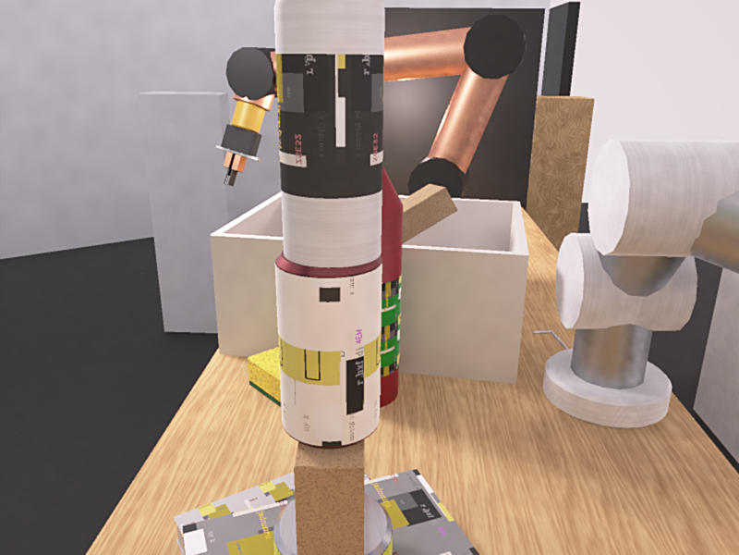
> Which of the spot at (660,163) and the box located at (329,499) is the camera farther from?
Probably the spot at (660,163).
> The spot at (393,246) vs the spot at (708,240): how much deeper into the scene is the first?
by 12.6 cm
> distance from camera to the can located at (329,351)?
The can located at (329,351) sits about 36.5 cm away.
